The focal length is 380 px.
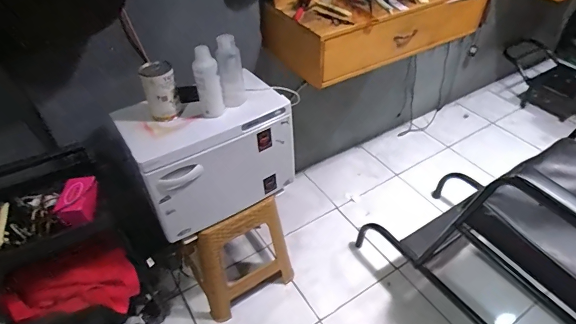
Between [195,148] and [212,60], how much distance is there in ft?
0.78

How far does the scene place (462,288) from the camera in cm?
155.1

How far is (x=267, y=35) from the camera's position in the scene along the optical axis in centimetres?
144.5

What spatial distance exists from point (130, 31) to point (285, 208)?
1035 mm

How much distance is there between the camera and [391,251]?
5.223ft

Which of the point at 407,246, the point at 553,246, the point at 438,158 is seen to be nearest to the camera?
the point at 553,246

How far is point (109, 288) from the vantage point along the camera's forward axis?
1.11 meters

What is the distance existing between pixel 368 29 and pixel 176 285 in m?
1.17

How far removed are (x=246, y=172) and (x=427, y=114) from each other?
160.4cm

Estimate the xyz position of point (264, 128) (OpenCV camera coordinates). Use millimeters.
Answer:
(-66, -95, 1052)

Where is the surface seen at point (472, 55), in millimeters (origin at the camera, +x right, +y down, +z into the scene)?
(1088, -626, 2209)

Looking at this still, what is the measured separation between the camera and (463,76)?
2.25 meters

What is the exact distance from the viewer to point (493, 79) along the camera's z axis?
251.9 centimetres

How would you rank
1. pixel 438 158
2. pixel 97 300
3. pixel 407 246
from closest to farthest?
pixel 97 300
pixel 407 246
pixel 438 158

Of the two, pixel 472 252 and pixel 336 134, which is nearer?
pixel 472 252

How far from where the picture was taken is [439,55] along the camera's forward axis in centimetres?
201.0

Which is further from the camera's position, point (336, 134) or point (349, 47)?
point (336, 134)

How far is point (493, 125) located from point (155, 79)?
2.01 meters

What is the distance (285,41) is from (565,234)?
1.09 meters

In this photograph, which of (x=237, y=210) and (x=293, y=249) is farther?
(x=293, y=249)

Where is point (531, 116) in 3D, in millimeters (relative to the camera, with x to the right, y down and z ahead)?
(1478, -273, 2277)

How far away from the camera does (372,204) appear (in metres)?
1.83

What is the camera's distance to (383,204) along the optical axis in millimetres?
1827
